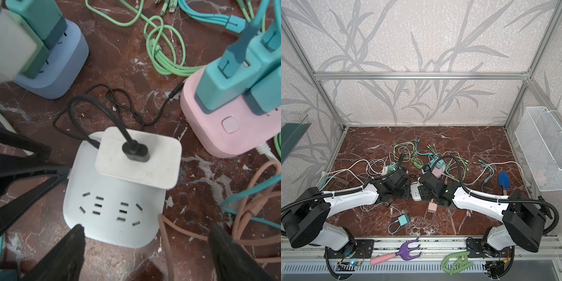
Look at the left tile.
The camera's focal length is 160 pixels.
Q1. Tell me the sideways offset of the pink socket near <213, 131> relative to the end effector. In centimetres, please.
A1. 7.2 cm to the right

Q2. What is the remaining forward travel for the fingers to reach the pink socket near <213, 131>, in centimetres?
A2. roughly 8.7 cm

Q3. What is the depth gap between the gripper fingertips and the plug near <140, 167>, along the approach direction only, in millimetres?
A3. roughly 23 mm

